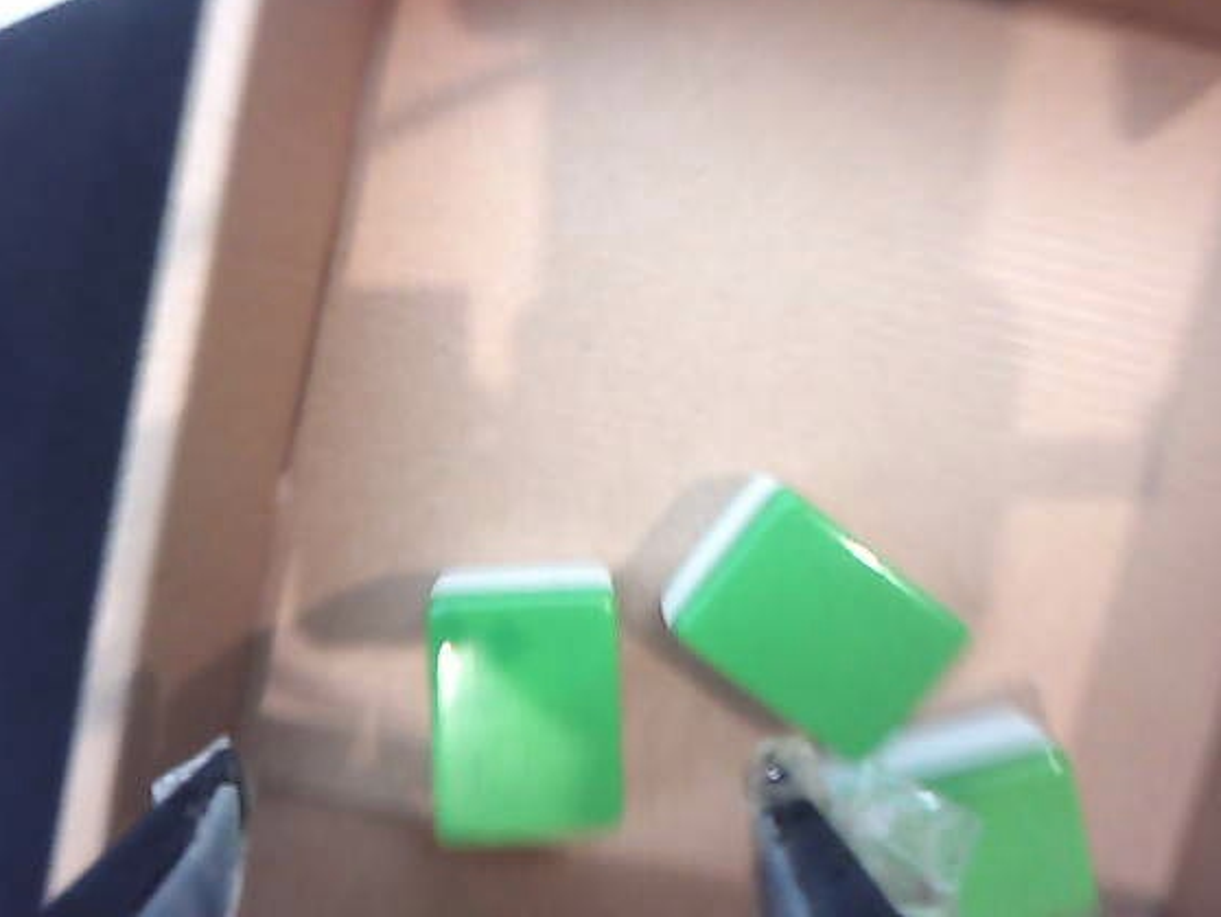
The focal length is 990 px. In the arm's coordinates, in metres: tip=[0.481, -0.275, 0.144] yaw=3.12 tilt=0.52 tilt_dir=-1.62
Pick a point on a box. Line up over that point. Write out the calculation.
Box: at (596, 204)
Going straight down, the gripper lands at: (527, 625)
Offset right in the image ~ 0.009 m
Offset up in the image ~ 0.074 m
Image right, in the arm's axes = (cos(yaw), sin(yaw)) = (cos(3.12), sin(3.12)) = (-1.000, 0.022)
Image up, in the arm's axes = (-sin(yaw), cos(yaw)) = (-0.022, -1.000)
Move = offset right * image right + offset up * image up = 0.009 * (-1.000, 0.022) + 0.074 * (-0.022, -1.000) = (-0.011, -0.074) m
Goal = tip + move = (0.481, -0.275) + (-0.011, -0.074) = (0.470, -0.349) m
Length of the move = sqrt((-0.011)**2 + (-0.074)**2) = 0.075 m
Lined up already (within 0.02 m)? 0.075 >= 0.02, so no
